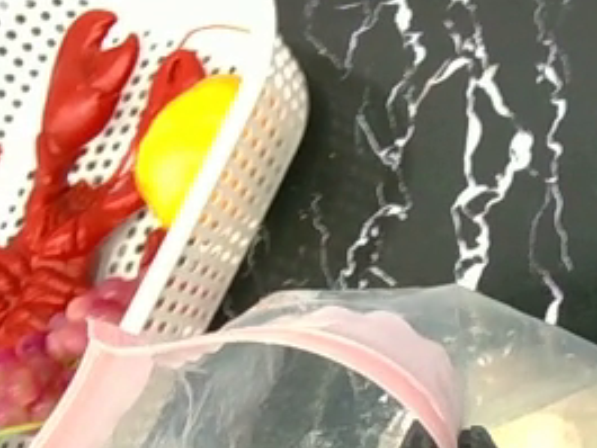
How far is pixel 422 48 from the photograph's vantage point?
0.50 meters

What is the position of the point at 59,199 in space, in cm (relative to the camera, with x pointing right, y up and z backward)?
(-13.3, 1.2, -54.0)

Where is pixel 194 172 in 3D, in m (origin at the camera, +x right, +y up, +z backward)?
(-0.050, 0.025, -0.470)

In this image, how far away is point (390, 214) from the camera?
0.48 meters

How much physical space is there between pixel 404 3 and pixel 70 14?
0.23m

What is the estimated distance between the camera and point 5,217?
55.6cm

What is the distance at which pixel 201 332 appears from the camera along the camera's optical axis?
1.635 ft

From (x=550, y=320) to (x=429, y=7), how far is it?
0.639ft

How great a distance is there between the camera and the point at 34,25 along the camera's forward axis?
599 mm

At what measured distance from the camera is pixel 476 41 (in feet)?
1.58

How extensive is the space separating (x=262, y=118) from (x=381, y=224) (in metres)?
0.08

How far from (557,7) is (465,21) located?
0.05 m

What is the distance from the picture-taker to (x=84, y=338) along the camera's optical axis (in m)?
0.47

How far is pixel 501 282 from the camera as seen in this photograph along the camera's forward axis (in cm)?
43.5

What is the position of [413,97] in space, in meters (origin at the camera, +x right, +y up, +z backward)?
(0.064, 0.069, -0.492)

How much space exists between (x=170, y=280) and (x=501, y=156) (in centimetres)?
17.8

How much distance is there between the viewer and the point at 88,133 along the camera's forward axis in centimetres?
54.8

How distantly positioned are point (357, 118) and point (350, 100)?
0.50 inches

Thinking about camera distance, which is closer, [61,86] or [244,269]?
[244,269]
